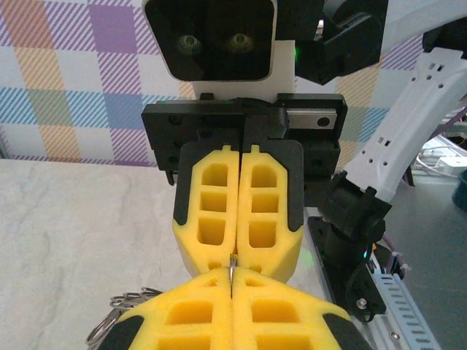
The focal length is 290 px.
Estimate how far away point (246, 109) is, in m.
0.133
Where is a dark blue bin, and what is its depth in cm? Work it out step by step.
Position in the image: (460, 197)
Edge pixels: (459, 175), (459, 208)
Size in pixels = 208 - 175 = 33 px
Actual size ≈ 7.1 cm
Distance from the camera = focal length · actual size / size in pixels = 290 · 7.1 / 33 = 62.4 cm
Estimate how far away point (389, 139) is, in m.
0.364
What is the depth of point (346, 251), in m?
0.422
